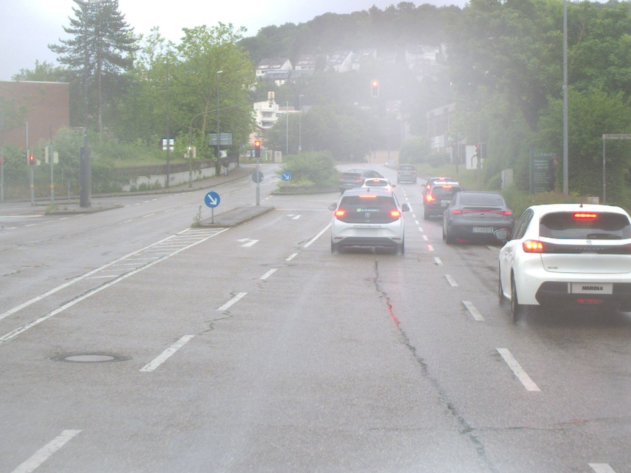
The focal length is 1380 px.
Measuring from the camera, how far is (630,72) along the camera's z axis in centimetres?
5666

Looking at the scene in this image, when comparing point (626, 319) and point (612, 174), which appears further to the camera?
point (612, 174)

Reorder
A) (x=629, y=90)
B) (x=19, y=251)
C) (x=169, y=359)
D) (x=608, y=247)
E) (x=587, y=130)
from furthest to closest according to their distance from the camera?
(x=629, y=90)
(x=587, y=130)
(x=19, y=251)
(x=608, y=247)
(x=169, y=359)

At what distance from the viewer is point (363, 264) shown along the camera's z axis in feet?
88.6

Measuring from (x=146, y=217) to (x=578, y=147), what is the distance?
15.3 meters

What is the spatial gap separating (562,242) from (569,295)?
0.60 metres

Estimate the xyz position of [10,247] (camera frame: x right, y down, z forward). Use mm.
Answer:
(-6952, 247, 31309)

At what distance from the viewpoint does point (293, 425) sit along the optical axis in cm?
918

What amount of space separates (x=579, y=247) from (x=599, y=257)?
25 cm

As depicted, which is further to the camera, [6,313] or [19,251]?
[19,251]

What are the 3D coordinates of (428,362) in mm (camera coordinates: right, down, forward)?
(1028, 1140, 12556)

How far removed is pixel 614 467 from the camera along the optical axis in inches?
309

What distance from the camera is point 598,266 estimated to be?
15711 millimetres

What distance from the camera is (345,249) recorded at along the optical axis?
105 feet

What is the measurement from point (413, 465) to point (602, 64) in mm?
51724

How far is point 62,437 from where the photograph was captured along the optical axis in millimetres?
8625

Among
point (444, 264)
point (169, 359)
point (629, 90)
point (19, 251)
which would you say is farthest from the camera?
point (629, 90)

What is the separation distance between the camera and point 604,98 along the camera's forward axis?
167 feet

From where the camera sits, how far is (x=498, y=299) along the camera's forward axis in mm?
19356

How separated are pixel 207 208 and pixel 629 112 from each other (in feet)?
52.9

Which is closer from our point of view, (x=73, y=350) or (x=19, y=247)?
(x=73, y=350)

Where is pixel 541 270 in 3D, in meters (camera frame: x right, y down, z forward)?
(2.59, 0.39, 15.83)

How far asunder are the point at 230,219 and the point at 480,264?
834 inches
